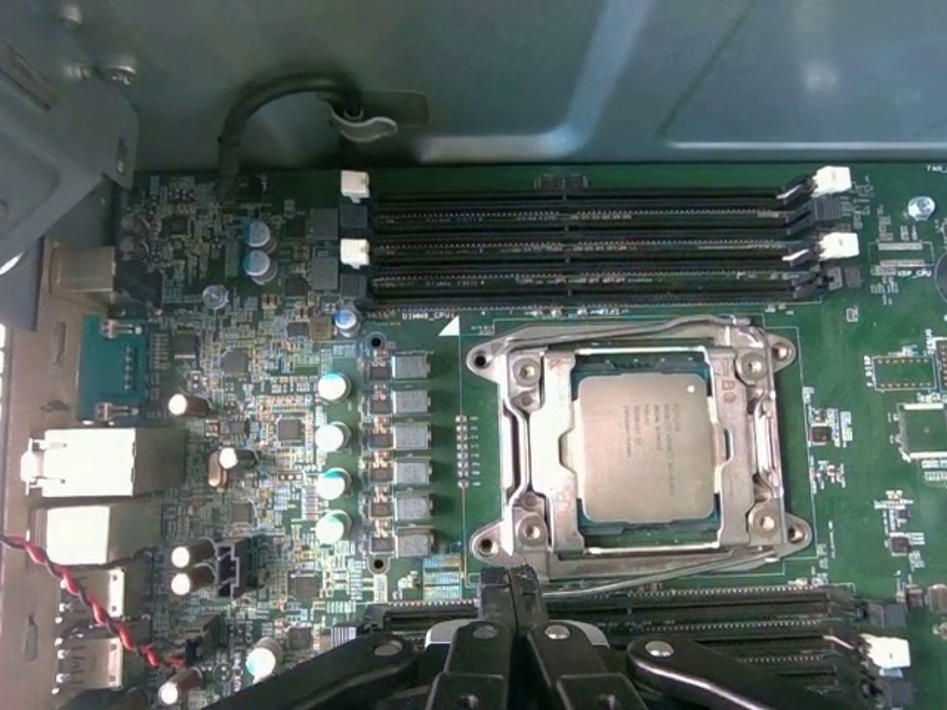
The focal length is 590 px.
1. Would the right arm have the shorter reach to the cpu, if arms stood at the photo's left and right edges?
yes
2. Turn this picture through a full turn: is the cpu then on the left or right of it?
right
